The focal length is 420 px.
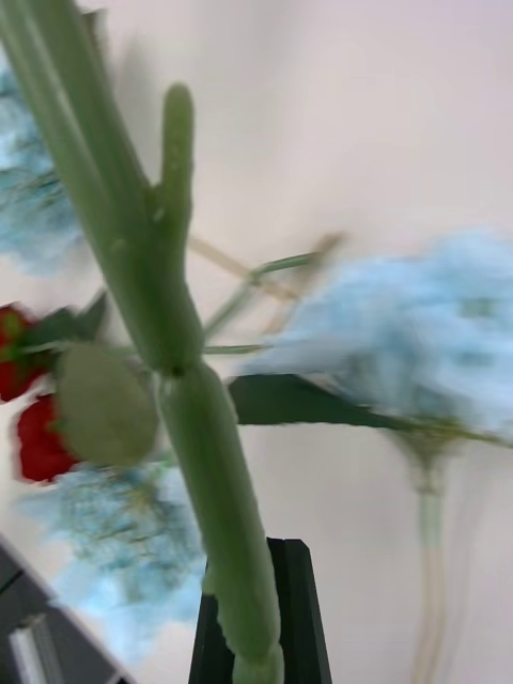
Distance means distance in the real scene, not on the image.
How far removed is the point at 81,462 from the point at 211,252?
19.3cm

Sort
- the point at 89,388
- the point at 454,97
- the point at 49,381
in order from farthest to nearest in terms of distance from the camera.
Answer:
the point at 49,381 > the point at 89,388 > the point at 454,97

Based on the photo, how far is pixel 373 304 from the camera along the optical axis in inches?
8.39

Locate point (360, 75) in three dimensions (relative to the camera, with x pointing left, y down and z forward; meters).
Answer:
(-0.059, -0.144, 0.223)

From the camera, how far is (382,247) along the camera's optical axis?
0.741ft

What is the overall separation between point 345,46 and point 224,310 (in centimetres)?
16.8

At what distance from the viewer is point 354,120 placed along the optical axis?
228 mm

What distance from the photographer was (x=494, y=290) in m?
0.194

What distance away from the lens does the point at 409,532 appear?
231 mm

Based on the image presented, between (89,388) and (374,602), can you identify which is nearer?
(374,602)

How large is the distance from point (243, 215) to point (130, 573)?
255 mm

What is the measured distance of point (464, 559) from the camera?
216 millimetres

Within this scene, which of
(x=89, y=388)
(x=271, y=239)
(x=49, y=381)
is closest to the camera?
(x=271, y=239)

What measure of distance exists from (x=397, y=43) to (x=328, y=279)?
12.4 cm

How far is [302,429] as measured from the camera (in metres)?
0.264

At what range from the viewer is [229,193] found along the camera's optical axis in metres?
0.279

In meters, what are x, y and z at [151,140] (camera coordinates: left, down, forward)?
(0.075, -0.153, 0.314)

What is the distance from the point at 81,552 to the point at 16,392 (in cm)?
17.0

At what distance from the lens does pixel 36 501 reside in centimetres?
30.7

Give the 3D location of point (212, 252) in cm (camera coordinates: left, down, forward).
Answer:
(2.7, -6.3, 29.2)

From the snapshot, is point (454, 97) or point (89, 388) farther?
point (89, 388)

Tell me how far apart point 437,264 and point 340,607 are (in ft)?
0.705

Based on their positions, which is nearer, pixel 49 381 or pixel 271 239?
pixel 271 239
